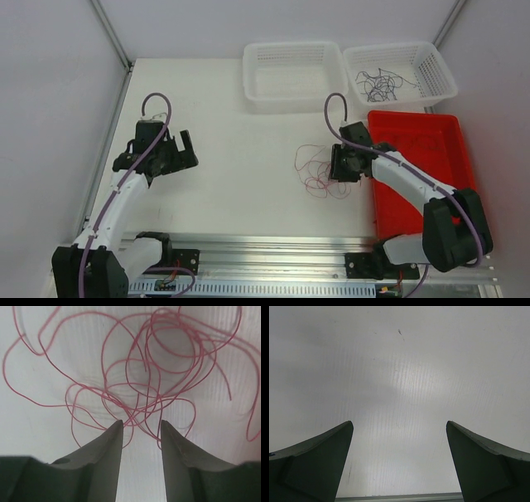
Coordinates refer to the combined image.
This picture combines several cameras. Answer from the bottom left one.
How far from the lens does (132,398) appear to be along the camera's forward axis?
19.4 cm

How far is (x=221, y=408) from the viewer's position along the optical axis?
17.6 centimetres

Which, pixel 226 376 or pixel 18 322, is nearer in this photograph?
pixel 226 376

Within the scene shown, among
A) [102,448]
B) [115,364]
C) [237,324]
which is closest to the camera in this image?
[102,448]

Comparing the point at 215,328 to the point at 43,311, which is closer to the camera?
the point at 215,328

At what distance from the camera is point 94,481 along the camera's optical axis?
6.6cm

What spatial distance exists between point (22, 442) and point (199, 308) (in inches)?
10.24

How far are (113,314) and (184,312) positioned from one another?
2.22 inches

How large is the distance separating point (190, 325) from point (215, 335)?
0.068 ft

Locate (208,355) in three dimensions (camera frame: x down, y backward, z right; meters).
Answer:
(-0.040, -0.155, 0.064)

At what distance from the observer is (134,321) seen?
0.515ft

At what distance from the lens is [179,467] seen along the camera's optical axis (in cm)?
7.4

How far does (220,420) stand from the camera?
183mm

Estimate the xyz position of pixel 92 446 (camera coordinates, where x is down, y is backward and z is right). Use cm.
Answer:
(2.0, -9.5, -1.8)

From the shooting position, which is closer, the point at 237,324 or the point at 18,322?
the point at 237,324

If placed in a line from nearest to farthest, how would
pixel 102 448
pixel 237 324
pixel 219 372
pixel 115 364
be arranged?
pixel 102 448 < pixel 237 324 < pixel 219 372 < pixel 115 364

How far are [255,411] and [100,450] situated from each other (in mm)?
151

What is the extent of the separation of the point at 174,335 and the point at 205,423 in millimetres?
91

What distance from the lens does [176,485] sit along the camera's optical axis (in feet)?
0.263

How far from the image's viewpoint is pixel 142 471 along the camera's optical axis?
0.239 meters

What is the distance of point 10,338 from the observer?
19.6cm

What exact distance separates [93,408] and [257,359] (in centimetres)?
15.9

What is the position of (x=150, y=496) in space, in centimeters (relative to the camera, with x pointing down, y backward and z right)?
(12.3, -25.7, 2.7)
